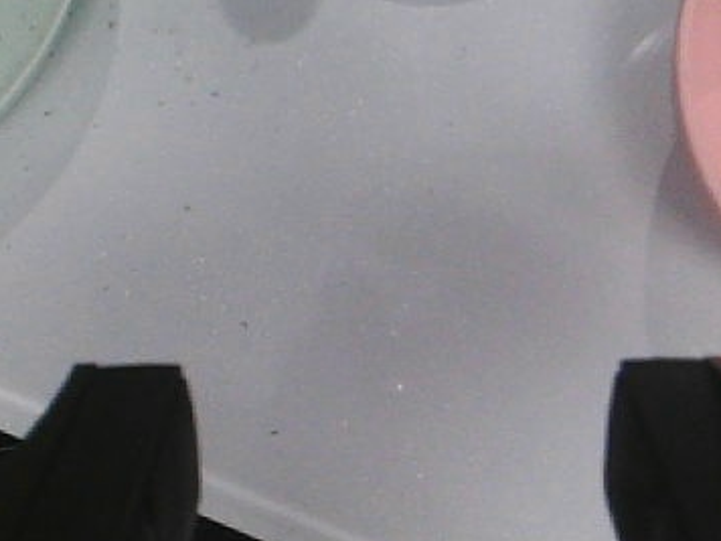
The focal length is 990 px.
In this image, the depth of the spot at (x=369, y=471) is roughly 27.3 cm.
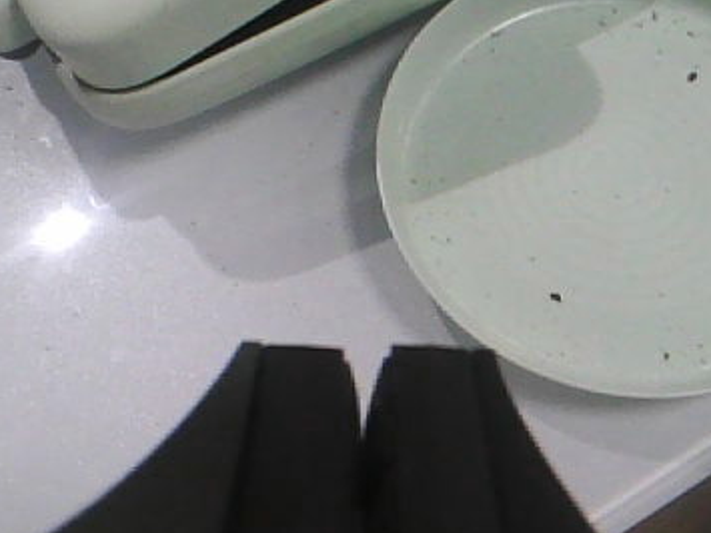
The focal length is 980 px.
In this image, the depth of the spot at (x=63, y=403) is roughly 35.8 cm.
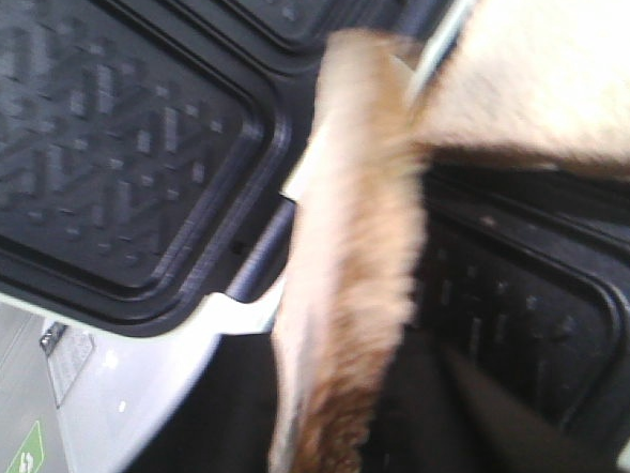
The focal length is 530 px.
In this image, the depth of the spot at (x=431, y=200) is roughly 19.5 cm.
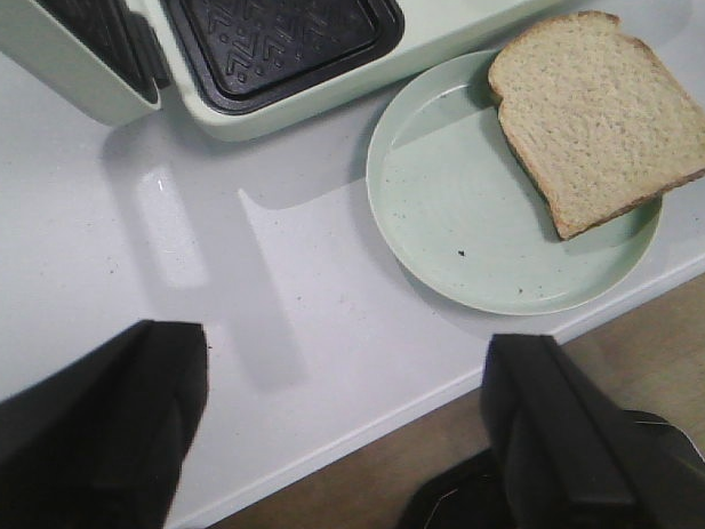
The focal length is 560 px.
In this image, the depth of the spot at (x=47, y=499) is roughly 7.1 cm.
